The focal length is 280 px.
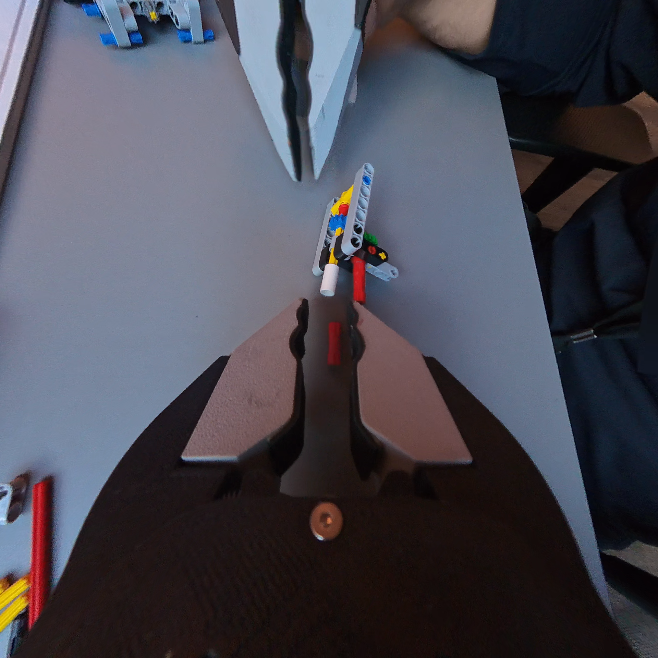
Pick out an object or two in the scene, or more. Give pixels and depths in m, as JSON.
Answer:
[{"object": "grey table", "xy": [143, 213], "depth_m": 0.156}, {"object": "short red pin", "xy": [333, 343], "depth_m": 0.156}, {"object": "red rod", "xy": [39, 533], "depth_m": 0.107}]

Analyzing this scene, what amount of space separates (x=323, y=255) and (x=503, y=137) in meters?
0.224

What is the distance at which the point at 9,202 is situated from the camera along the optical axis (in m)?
0.142

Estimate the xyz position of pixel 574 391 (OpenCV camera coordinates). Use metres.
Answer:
(0.209, 0.053, 0.235)

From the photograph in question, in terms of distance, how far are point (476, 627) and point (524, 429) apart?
17.0cm

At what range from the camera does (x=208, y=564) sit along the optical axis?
0.147ft

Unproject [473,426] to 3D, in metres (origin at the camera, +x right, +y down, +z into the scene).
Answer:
(0.037, 0.025, 0.071)

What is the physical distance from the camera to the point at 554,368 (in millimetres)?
192

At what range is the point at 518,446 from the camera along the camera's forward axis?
0.219 feet

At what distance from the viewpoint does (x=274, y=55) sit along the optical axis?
0.139 m

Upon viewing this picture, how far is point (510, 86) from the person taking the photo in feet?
0.940

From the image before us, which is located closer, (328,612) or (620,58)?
(328,612)

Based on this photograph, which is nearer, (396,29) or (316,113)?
(316,113)

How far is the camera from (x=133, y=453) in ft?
0.212

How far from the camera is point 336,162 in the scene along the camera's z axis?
19.8 cm

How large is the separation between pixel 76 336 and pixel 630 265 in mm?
369

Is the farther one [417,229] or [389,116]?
[389,116]

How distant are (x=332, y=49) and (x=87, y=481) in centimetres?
22.6
